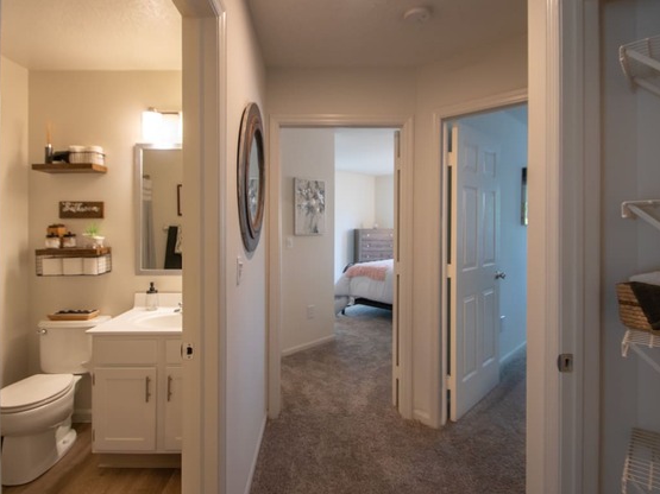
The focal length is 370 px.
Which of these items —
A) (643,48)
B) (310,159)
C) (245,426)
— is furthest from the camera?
(310,159)

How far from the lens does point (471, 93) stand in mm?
2208

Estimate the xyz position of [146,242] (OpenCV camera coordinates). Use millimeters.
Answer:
(-1210, -27, 2514)

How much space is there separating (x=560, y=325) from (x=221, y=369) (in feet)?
3.60

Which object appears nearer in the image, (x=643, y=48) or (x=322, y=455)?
(x=643, y=48)

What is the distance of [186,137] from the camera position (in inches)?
49.4

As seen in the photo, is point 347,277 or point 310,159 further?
point 347,277

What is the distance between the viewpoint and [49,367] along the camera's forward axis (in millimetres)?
2348

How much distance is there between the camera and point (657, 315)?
0.93m

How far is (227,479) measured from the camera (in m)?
1.39

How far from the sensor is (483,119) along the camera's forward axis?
2.76 metres

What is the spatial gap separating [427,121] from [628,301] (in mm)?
1712

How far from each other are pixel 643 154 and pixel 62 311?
10.2ft

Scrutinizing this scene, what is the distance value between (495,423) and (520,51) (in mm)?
2294

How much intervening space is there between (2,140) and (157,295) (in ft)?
4.17

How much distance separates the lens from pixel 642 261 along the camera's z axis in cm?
111

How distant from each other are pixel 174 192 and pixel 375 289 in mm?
3282

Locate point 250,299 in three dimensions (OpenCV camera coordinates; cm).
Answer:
(-40, 27, 190)

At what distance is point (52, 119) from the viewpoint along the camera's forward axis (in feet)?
8.09

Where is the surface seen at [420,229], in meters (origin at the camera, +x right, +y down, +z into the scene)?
(0.61, -0.11, 2.45)

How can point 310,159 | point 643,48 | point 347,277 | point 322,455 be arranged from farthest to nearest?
point 347,277 → point 310,159 → point 322,455 → point 643,48

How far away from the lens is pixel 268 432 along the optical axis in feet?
7.80

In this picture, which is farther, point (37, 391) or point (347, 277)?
point (347, 277)
